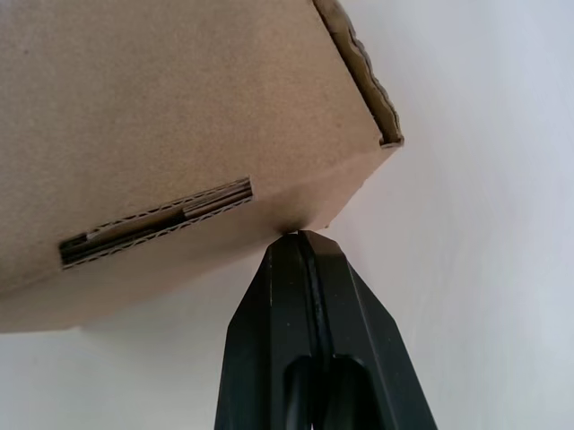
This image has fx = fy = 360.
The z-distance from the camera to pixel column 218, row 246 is 0.083 m.
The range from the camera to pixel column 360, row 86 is 0.073 m.
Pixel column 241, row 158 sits 0.063 m from the camera.
